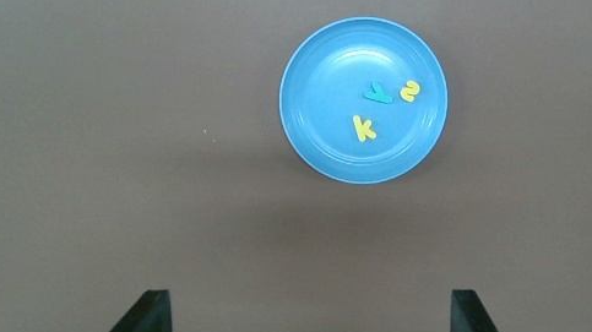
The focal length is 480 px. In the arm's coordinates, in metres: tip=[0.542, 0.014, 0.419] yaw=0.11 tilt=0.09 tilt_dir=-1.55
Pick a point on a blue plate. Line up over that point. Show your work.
Blue plate: pixel (360, 71)
Spot straight below the gripper: (336, 110)
Offset right in the picture ≈ 0.030 m
Offset up in the picture ≈ 0.047 m
Picture right, in the arm's axes = (cos(yaw), sin(yaw)) = (cos(0.11), sin(0.11)) = (0.994, 0.110)
Picture up, in the arm's axes = (-sin(yaw), cos(yaw)) = (-0.110, 0.994)
Move = offset right · picture right + offset up · picture up = 0.030 · (0.994, 0.110) + 0.047 · (-0.110, 0.994) = (0.025, 0.050) m
Target = tip + move = (0.542, 0.014) + (0.025, 0.050) = (0.567, 0.064) m
Length of the move = √(0.025² + 0.050²) = 0.056 m
Lined up before the move (within 0.02 m)? 0.056 ≥ 0.02, so no
